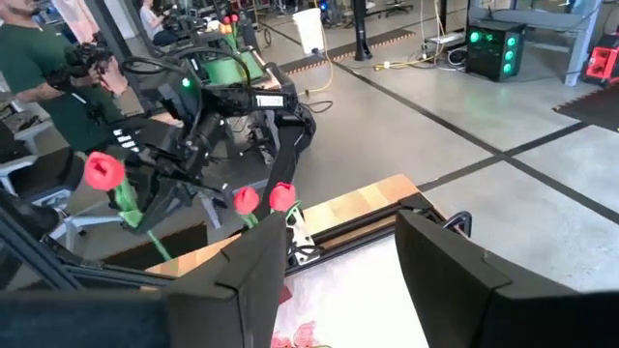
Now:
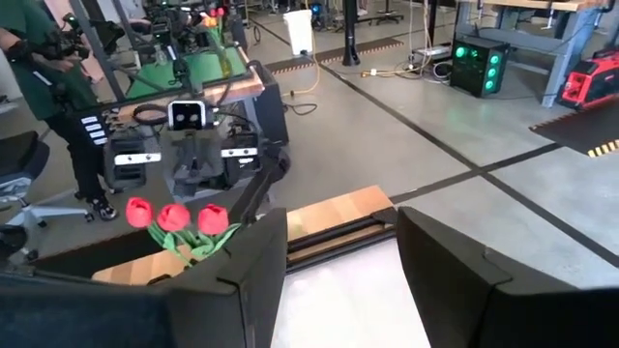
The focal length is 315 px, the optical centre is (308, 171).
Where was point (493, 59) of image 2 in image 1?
[510, 41]
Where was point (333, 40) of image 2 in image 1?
[343, 36]
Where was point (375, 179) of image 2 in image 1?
[398, 169]
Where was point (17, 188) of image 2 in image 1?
[59, 201]
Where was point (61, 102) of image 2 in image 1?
[94, 117]
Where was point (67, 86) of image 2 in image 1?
[98, 102]
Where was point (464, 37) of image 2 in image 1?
[478, 21]
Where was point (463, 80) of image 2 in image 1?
[479, 65]
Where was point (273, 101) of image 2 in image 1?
[290, 100]
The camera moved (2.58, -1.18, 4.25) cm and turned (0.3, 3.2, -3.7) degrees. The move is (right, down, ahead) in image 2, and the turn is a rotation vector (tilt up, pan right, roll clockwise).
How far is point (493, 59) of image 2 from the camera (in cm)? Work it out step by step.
In image 1: (510, 41)
Lens distortion: small
Without the rotation = (510, 41) rotated by (-0.3, -3.2, 3.7) degrees = (493, 60)
Shift in y = 60 - 59 = 1 px, too small to triangulate
Estimated depth ≈ 286.5 cm
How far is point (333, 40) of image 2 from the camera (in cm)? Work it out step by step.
In image 1: (343, 36)
Lens distortion: small
Without the rotation = (343, 36) rotated by (-0.3, -3.2, 3.7) degrees = (334, 41)
Shift in x = 334 - 333 = 1 px, too small to triangulate
Estimated depth ≈ 514.9 cm
